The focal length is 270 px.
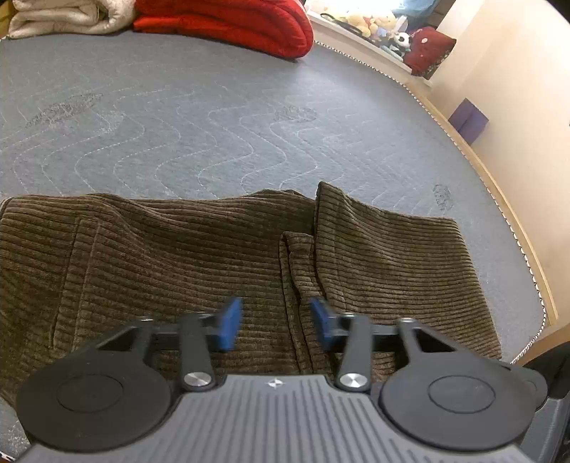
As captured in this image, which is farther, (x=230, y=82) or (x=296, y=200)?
(x=230, y=82)

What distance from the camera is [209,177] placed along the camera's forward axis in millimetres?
315

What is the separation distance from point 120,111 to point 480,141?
176.1 cm

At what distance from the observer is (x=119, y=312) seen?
0.14m

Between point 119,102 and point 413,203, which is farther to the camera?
point 413,203

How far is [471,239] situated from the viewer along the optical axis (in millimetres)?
526

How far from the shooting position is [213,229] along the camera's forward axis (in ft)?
0.73

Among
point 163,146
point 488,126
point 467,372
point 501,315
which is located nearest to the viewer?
point 467,372

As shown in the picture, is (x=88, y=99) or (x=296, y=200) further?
(x=88, y=99)

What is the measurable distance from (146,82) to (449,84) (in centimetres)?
180.9

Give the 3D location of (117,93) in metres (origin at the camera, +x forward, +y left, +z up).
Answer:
(0.349, 0.279, 0.251)

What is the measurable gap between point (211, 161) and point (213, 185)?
44mm

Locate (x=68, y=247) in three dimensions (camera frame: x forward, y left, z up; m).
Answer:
(0.128, 0.131, -0.005)

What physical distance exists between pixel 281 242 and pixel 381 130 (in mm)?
578

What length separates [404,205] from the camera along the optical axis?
465 millimetres

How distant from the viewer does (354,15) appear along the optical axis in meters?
1.14

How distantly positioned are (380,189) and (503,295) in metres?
0.42

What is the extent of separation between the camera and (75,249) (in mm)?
131

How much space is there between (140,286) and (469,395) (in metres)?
0.18

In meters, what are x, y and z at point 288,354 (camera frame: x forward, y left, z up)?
(0.202, -0.007, -0.094)

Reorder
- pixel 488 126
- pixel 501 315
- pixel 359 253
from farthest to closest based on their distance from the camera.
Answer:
pixel 488 126 → pixel 501 315 → pixel 359 253

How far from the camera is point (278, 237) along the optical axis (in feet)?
0.83

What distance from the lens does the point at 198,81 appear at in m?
0.46
